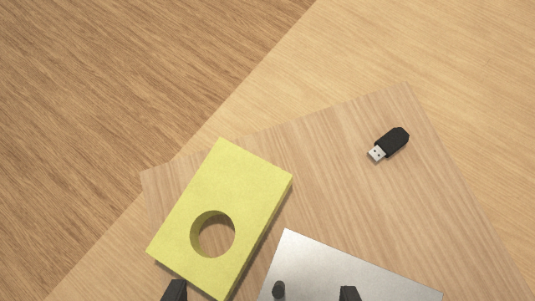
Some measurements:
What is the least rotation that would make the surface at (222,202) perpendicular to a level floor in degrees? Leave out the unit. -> 90
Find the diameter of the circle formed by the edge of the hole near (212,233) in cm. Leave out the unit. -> 4
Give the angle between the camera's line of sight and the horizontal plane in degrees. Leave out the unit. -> 70
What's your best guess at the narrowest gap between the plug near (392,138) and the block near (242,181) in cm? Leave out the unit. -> 7
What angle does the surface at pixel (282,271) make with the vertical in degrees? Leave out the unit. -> 90
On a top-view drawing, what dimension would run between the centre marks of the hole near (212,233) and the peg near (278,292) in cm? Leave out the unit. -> 7
